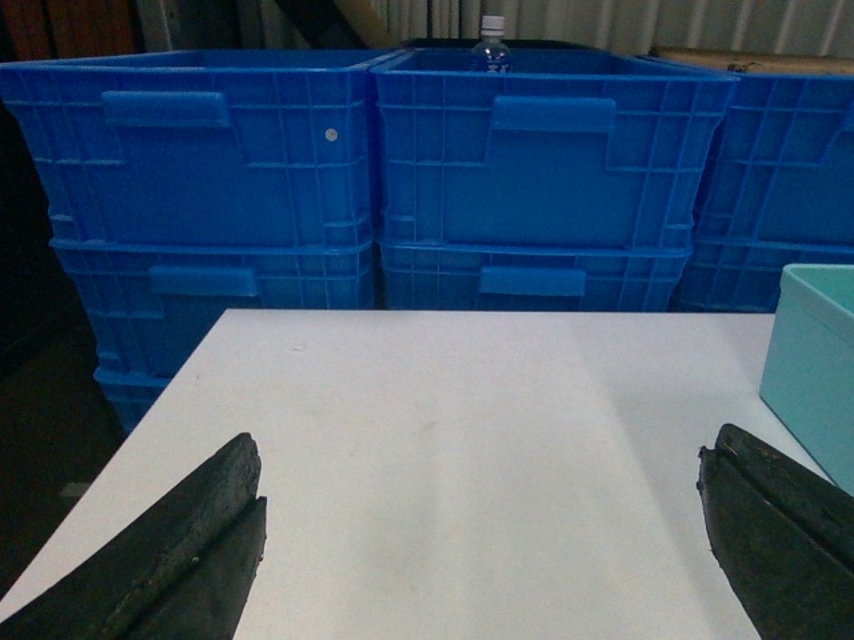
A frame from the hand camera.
How far is the blue box at 809,359 laterally from where the fingertips are, in cm? Roughly is fine.
24 cm right
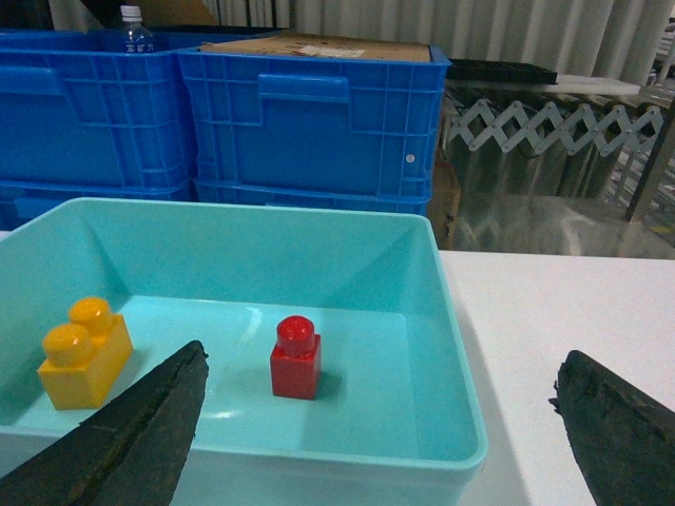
How far is the yellow-orange two-stud brick laterally from where the fingertips are, in cm? Roughly is fine.
18 cm left
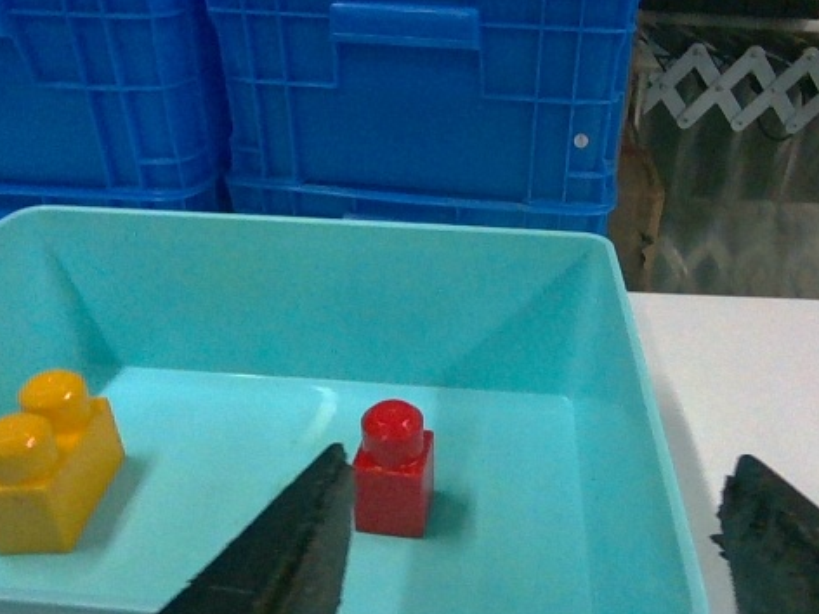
How far is the blue box laterally from where the fingertips are, in cm? Roughly is fine.
5 cm right
